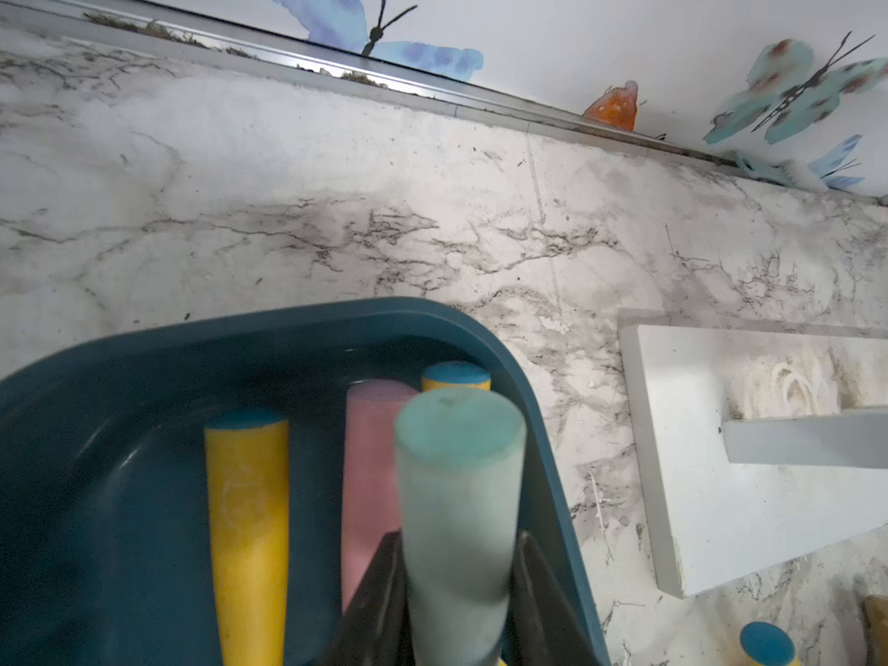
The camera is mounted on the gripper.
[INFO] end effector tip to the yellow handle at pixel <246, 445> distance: 7cm.
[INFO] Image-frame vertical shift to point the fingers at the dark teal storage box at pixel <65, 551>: Down.
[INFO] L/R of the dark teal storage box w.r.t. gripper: Left.
